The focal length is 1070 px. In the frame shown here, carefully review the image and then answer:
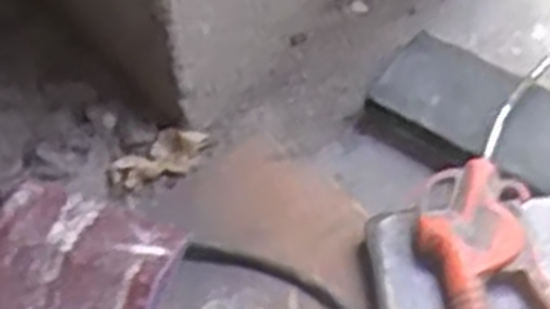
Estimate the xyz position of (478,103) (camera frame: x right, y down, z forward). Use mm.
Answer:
(123, -31, 642)

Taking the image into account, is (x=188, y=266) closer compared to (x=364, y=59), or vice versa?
(x=188, y=266)

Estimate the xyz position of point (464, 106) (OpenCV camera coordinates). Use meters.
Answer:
(0.115, -0.029, 0.644)

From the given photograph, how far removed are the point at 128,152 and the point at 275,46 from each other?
112mm

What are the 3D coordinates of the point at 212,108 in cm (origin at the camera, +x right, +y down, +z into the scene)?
(-3.8, -2.8, 65.7)

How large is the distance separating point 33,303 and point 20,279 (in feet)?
0.05

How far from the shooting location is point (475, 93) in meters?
0.64

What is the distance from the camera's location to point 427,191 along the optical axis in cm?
60.2

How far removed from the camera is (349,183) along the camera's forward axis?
0.64 metres

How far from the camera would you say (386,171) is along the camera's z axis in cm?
64.1

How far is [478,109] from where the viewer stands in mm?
641

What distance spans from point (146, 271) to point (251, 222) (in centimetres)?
7.6

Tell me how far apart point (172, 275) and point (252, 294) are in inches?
1.88

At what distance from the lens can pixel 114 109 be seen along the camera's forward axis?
0.66 meters

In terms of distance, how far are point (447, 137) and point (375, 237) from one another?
8.6 centimetres

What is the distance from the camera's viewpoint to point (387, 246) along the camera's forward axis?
59.4 centimetres

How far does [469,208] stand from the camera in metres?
0.58

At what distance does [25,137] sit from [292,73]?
0.17 metres

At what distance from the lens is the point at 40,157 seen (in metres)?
0.65
